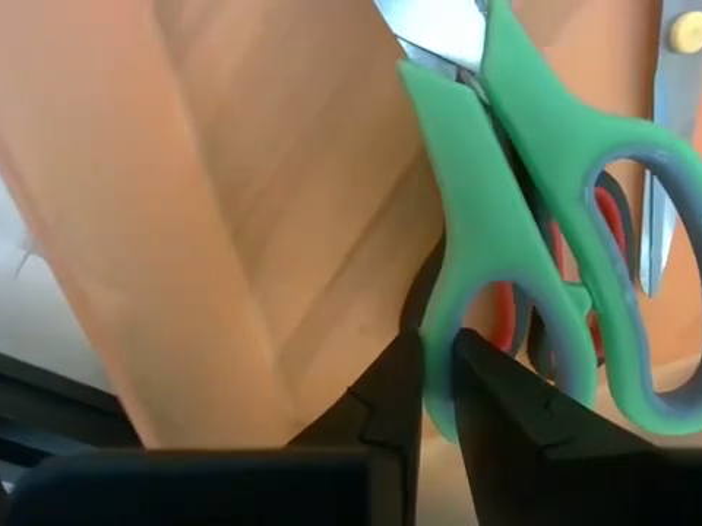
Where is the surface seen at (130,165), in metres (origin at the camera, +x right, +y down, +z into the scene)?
(-0.052, -0.023, 0.118)

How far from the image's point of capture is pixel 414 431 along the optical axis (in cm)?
6.4

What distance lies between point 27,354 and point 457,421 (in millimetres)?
124

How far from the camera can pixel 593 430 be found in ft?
0.193

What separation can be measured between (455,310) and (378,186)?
56mm

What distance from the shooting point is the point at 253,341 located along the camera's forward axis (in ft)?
0.492

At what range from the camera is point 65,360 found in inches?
5.76

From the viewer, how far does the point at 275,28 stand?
0.120 metres

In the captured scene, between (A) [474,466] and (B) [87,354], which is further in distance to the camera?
(B) [87,354]

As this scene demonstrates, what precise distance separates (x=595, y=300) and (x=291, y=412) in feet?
0.358

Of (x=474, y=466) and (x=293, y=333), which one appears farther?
(x=293, y=333)

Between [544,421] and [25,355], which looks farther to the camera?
[25,355]

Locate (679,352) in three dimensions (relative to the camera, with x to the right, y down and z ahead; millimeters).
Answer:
(125, 34, 167)

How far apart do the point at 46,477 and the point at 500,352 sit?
0.072 metres

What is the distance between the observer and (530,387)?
0.073m

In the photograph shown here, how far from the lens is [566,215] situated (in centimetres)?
8.9

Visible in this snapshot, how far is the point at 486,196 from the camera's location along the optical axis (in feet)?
0.300

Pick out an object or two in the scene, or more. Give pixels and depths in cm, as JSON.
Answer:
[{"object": "green scissors", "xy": [541, 219], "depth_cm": 9.7}]
